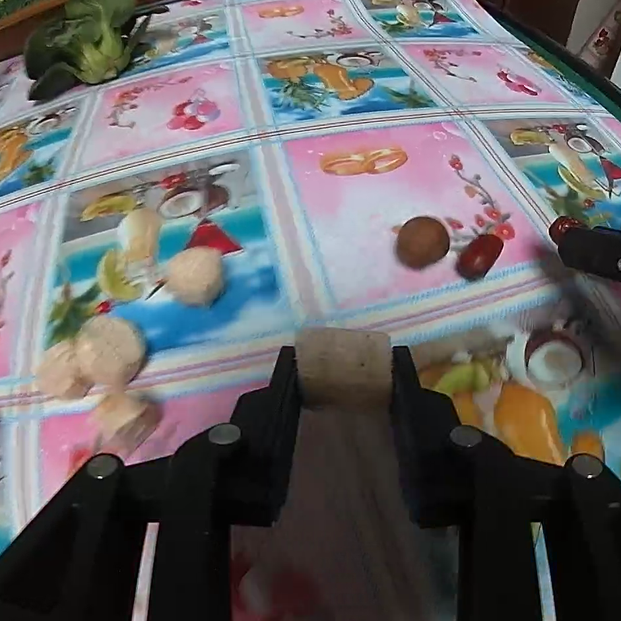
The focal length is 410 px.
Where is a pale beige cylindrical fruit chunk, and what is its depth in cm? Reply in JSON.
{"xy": [343, 361], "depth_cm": 10.5}
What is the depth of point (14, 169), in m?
0.237
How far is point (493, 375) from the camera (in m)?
0.157
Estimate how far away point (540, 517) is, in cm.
6.2
